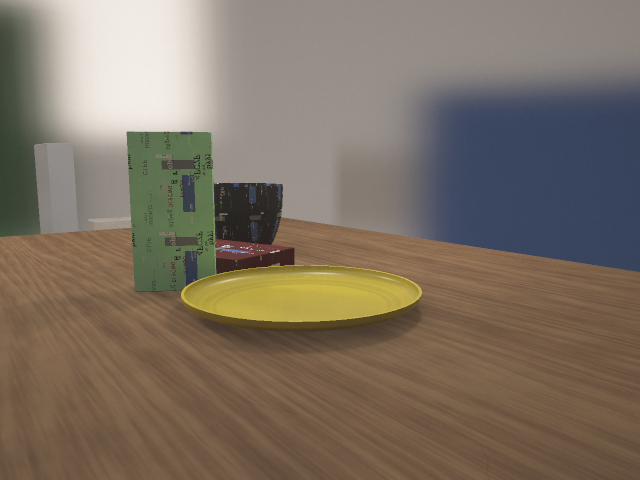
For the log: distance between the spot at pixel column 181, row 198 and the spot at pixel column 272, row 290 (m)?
0.166 meters
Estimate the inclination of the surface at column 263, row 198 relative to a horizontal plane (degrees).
88°
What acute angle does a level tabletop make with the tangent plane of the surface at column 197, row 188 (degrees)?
90°
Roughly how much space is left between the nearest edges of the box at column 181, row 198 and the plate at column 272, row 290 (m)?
0.008 meters
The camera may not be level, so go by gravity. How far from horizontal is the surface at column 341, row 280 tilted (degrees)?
17°
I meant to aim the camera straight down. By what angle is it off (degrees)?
82°
